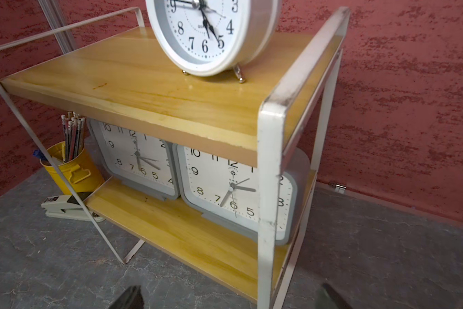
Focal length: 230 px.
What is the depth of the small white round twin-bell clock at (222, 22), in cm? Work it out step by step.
Physical size ≈ 8.9 cm
Edges: (150, 22), (276, 22)
Size in the image = 276 − 150 = 126 px
Depth = focal length × physical size ÷ size in the image = 230 × 8.9 ÷ 126 = 16.2 cm
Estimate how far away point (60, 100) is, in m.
0.191
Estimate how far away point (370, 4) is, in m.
0.344
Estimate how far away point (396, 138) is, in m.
0.441
